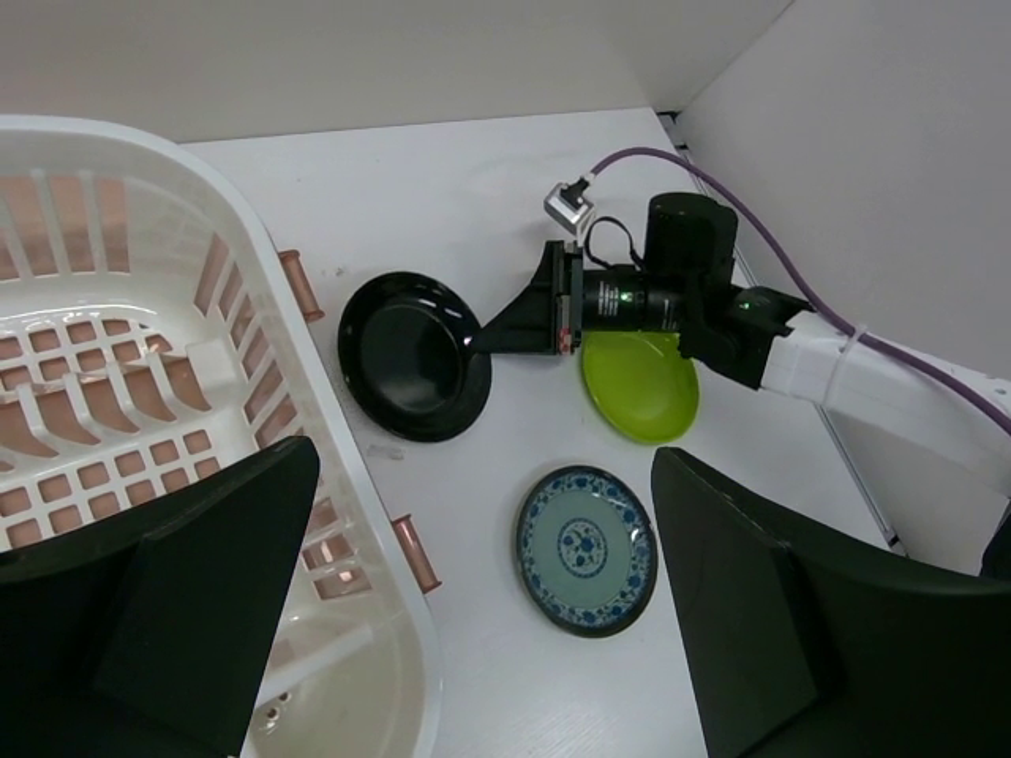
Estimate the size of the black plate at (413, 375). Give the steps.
True size ≈ 15.0 cm
Opposite edges: (387, 274), (439, 439)
Apparent size = √((439 − 387)² + (439 − 274)²) = 173 px
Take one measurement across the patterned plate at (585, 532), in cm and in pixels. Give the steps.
True size ≈ 14.9 cm
Opposite edges: (586, 466), (586, 635)
Apparent size = 635 − 466 = 169 px
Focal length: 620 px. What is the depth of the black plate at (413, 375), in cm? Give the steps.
Distance = focal length × true size ÷ apparent size = 620 × 15.0 ÷ 173 = 53.8 cm
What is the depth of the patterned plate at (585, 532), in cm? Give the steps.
Distance = focal length × true size ÷ apparent size = 620 × 14.9 ÷ 169 = 54.7 cm
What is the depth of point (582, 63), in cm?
67.9
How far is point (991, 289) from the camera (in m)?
0.670
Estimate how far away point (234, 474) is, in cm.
11.6
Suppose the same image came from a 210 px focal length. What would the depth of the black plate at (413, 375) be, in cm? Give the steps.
Distance = focal length × true size ÷ apparent size = 210 × 15.0 ÷ 173 = 18.2 cm
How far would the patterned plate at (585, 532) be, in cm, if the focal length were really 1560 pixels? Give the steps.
Distance = focal length × true size ÷ apparent size = 1560 × 14.9 ÷ 169 = 137.5 cm
